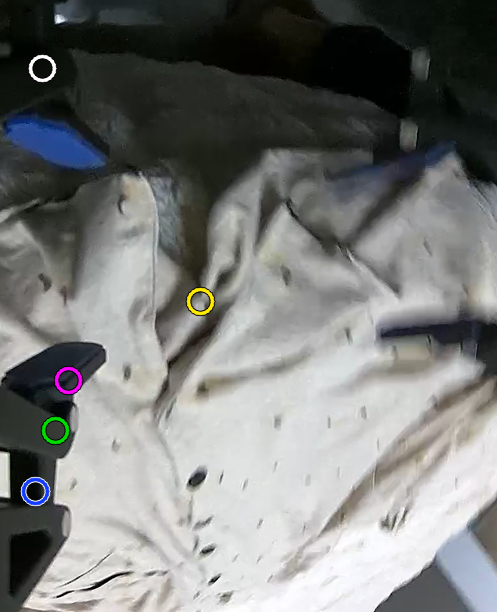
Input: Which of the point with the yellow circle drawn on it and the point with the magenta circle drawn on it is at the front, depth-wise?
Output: point with the magenta circle drawn on it
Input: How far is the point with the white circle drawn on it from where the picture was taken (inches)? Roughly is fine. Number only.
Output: 3
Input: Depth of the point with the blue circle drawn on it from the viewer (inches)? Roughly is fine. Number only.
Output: 3
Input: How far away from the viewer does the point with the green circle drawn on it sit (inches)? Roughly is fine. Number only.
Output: 3
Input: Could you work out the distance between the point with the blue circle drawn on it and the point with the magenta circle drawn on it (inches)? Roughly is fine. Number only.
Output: 1
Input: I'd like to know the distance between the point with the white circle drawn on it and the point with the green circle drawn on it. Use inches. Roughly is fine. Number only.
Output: 3
